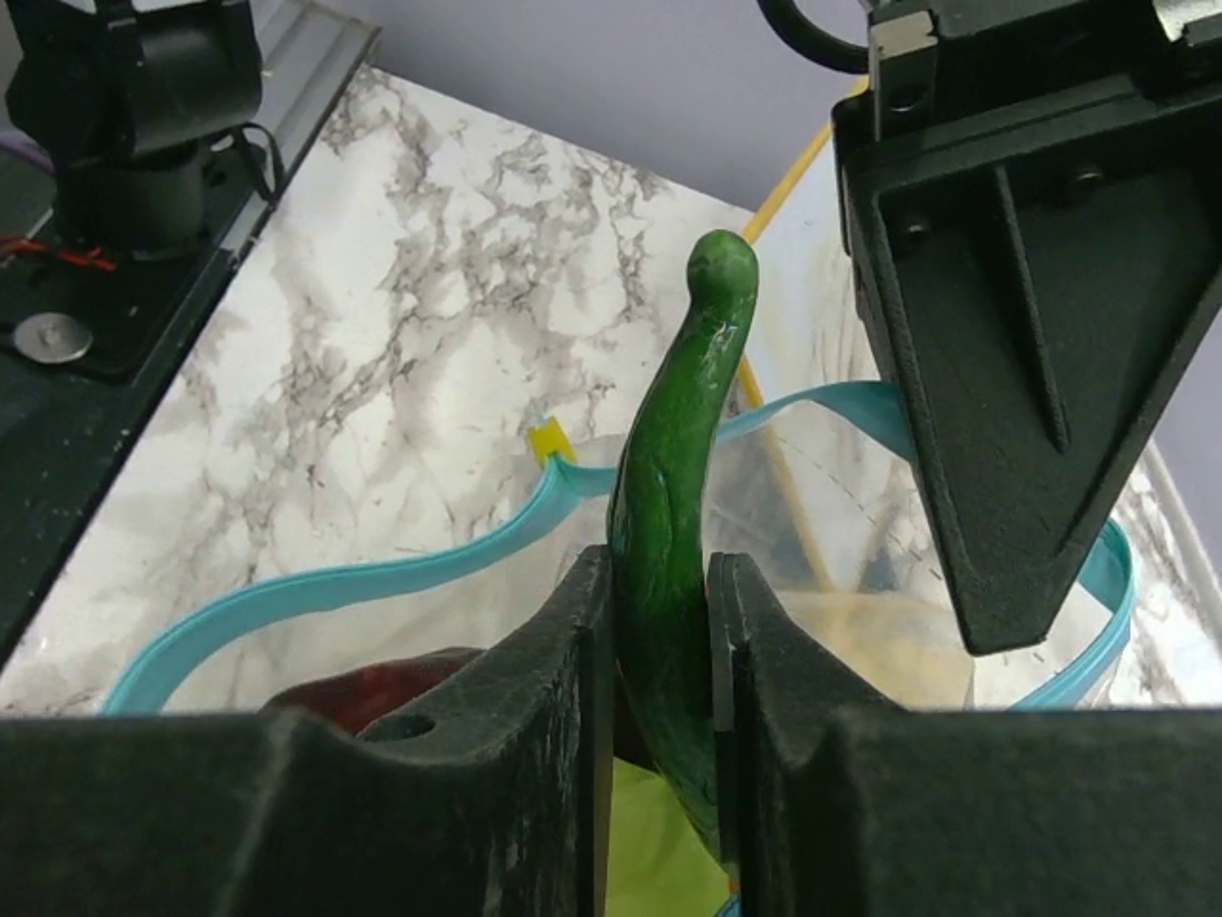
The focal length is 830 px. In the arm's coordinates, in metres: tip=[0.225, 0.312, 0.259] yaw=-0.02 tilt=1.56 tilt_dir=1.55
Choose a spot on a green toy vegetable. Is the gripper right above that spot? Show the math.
Green toy vegetable: pixel (653, 511)
Spot straight below the gripper: (422, 874)
Gap right in the picture ≈ -0.013 m (measured parallel to the ground, though from here the point appears right of the landing spot)
Gap up in the picture ≈ -0.007 m (measured parallel to the ground, though from here the point appears above the landing spot)
Picture right, in the arm's axes = (cos(yaw), sin(yaw)) = (cos(-0.02), sin(-0.02)) = (1.000, -0.020)
Picture up, in the arm's axes = (-sin(yaw), cos(yaw)) = (0.020, 1.000)
Move = gap right × picture right + gap up × picture up = -0.013 × (1.000, -0.020) + (-0.007) × (0.020, 1.000) = (-0.013, -0.007) m
New position = tip + move = (0.225, 0.312) + (-0.013, -0.007) = (0.212, 0.305) m
Length of the move = √((-0.013)² + (-0.007)²) = 0.015 m
Lined up (within 0.02 m)? 0.015 < 0.02, so yes
